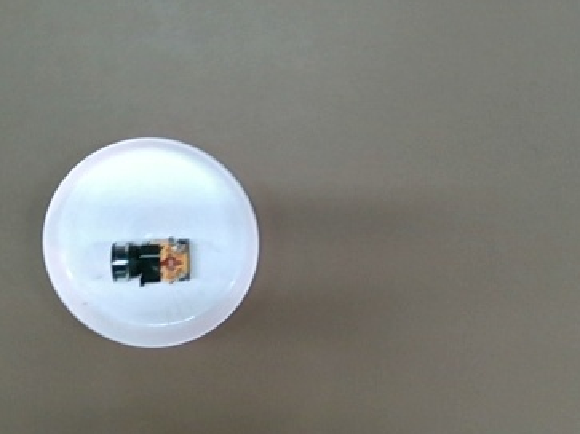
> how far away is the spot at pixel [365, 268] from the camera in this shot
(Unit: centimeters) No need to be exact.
Roughly 56 cm.
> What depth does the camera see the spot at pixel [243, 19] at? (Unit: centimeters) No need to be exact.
About 52 cm.
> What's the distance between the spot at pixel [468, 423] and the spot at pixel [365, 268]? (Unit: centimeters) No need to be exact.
approx 19 cm
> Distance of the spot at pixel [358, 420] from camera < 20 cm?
no
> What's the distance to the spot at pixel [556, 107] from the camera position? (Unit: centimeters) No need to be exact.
About 56 cm.
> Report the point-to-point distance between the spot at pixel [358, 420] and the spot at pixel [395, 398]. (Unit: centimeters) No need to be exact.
About 4 cm.
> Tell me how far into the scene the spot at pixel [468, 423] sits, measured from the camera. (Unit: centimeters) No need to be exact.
The spot at pixel [468, 423] sits about 60 cm away.
